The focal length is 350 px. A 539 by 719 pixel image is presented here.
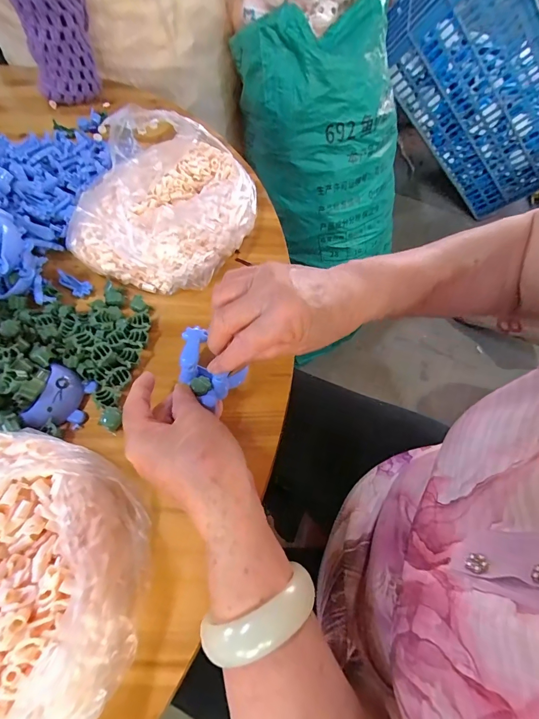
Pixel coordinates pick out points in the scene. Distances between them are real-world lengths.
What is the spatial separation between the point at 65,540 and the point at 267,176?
78.7cm

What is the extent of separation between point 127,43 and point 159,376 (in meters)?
0.67

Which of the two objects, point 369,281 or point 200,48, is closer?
point 369,281

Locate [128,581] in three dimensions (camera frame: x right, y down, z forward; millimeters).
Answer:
(-92, 145, 230)

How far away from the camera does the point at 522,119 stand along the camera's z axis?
1264 mm

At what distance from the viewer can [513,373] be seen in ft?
4.31

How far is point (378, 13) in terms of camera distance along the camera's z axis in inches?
25.20

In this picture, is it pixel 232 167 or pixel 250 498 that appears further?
pixel 232 167

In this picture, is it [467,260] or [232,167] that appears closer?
[467,260]

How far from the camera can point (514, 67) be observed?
120.2 cm

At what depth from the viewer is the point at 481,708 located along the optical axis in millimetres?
145

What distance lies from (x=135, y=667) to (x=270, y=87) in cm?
84.3

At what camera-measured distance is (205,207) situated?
376mm

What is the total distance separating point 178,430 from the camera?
0.22m

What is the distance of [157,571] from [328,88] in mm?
770

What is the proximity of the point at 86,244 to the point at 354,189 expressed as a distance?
64.0 centimetres

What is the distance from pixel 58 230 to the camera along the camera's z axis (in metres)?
0.39

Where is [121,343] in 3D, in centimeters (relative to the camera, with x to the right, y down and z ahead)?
(-13.7, -1.5, 32.6)

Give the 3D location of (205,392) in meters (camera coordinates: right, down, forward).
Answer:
(-0.051, 0.026, 0.280)

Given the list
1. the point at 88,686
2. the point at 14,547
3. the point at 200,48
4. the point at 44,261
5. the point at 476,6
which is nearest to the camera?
the point at 88,686

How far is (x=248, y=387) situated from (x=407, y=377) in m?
0.99

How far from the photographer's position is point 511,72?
121.0 cm

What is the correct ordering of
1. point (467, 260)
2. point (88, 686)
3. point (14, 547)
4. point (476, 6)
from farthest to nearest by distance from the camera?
1. point (476, 6)
2. point (467, 260)
3. point (14, 547)
4. point (88, 686)
